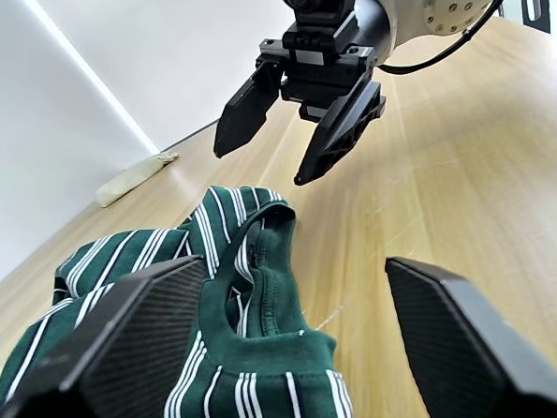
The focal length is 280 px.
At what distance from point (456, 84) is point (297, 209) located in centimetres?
23.4

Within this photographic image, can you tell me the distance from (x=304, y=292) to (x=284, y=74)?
0.188 m

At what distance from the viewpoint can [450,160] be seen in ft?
0.732

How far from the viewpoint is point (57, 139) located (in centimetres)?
78.7

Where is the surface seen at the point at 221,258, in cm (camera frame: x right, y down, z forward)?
(-4.5, 3.9, 22.2)

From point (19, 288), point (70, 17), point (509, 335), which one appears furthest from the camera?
point (70, 17)

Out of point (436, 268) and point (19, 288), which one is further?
point (19, 288)

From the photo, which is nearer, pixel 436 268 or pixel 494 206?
pixel 436 268

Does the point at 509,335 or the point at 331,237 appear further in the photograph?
the point at 331,237

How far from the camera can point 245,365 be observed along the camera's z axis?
0.478 ft

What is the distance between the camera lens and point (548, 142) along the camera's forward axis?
188 millimetres

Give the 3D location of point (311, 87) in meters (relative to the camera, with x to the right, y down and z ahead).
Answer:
(0.026, -0.096, 0.234)

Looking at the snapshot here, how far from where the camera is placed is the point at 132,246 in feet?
0.828

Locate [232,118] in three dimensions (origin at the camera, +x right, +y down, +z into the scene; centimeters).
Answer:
(-3.3, -6.4, 21.1)

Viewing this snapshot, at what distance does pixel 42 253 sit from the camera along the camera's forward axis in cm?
64.5

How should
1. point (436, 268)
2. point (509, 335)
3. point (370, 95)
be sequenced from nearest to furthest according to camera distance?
point (509, 335) < point (436, 268) < point (370, 95)

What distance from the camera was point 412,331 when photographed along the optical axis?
79mm

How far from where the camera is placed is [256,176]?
1.293ft

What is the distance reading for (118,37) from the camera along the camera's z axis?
0.838 meters

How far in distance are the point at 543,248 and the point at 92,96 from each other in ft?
3.512

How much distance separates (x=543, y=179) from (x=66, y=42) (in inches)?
44.08

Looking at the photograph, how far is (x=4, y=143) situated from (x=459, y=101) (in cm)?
90.9

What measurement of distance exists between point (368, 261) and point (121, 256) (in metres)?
0.204
